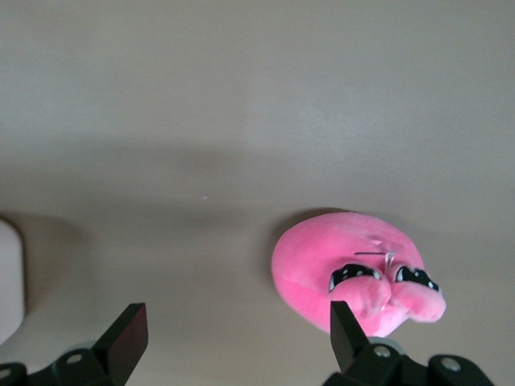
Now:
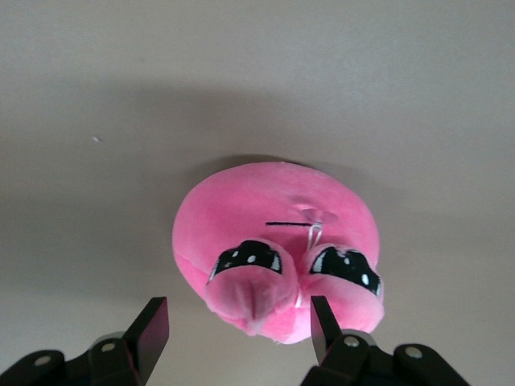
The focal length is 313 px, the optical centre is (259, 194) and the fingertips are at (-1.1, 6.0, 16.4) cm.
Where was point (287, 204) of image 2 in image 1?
[366, 240]
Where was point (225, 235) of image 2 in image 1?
[327, 262]
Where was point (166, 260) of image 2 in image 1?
[254, 292]
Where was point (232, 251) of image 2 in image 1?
[340, 270]
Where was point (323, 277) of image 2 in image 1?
[406, 284]
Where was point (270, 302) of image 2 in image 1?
[380, 297]
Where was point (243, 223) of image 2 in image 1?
[338, 254]
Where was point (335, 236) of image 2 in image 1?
[401, 261]
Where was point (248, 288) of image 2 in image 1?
[365, 288]
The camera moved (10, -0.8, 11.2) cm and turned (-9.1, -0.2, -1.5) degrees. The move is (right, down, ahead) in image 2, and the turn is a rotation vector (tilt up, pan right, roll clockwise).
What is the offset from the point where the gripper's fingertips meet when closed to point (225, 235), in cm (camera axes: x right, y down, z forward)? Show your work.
Match in image 1: (327, 262)
Lens distortion: small
Without the rotation = (327, 262) rotated by (9.1, 0.2, 1.5) degrees = (326, 213)
Shift in x = 326 - 225 = 101 px
Pixels from centre = 326 - 259 = 67 px
Depth = (focal length × move right - pixels from centre × move ahead) / shift = (313 × 10 - 67 × 11.2) / 101 = (3130 - 750.4) / 101 = 2379.6 / 101 = 23.6 cm
Right of the camera = (x - centre x) × depth / focal length = (225 - 259) × 23.6 / 313 = -2.6 cm
Down from the camera = (y - centre y) × depth / focal length = (235 - 194) × 23.6 / 313 = 3.1 cm
Offset = (right, down, depth) - fingertips = (-2.6, 3.1, 23.6) - (-1.1, 6.0, 16.4) = (-1.5, -2.9, 7.2) cm
Between the fingers? no
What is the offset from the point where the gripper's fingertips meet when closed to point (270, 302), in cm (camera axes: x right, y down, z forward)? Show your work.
Match in image 1: (380, 297)
Lens distortion: small
Without the rotation = (380, 297) rotated by (9.1, 0.2, 1.5) degrees = (375, 247)
Shift in x = 375 - 270 = 105 px
Pixels from centre = 375 - 259 = 116 px
Depth = (focal length × move right - pixels from centre × move ahead) / shift = (313 × 10 - 116 × 11.2) / 105 = (3130 - 1299.2) / 105 = 1830.8 / 105 = 17.4 cm
Right of the camera = (x - centre x) × depth / focal length = (270 - 259) × 17.4 / 313 = 0.6 cm
Down from the camera = (y - centre y) × depth / focal length = (302 - 194) × 17.4 / 313 = 6.0 cm
Offset = (right, down, depth) - fingertips = (0.6, 6.0, 17.4) - (-1.1, 6.0, 16.4) = (1.7, 0.0, 1.0) cm
Between the fingers? maybe
